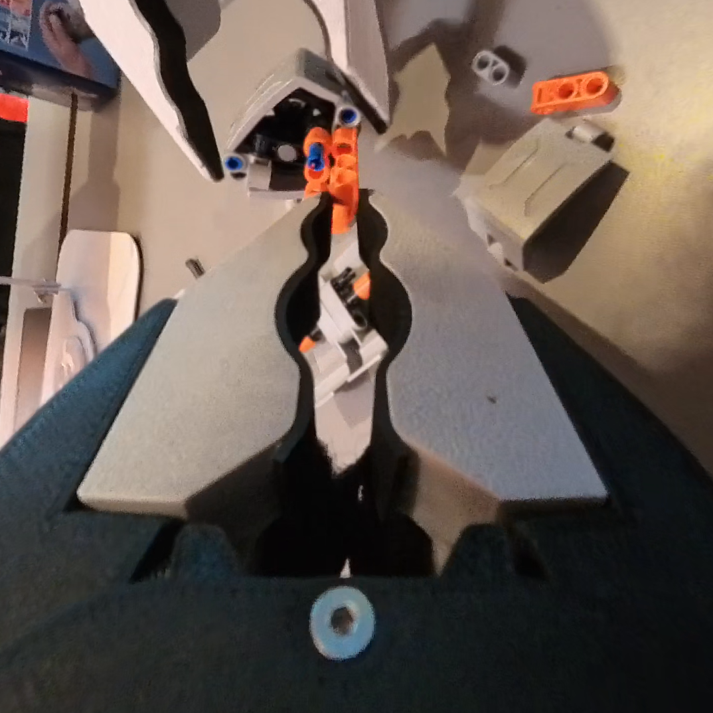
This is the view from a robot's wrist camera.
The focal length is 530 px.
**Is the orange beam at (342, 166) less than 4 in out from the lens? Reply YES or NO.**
NO

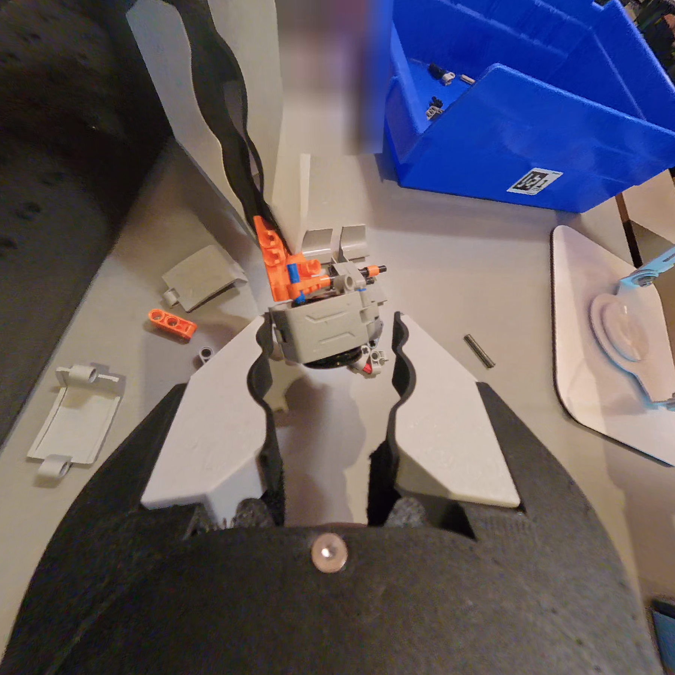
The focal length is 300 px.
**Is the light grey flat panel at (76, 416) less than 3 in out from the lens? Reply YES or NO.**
NO

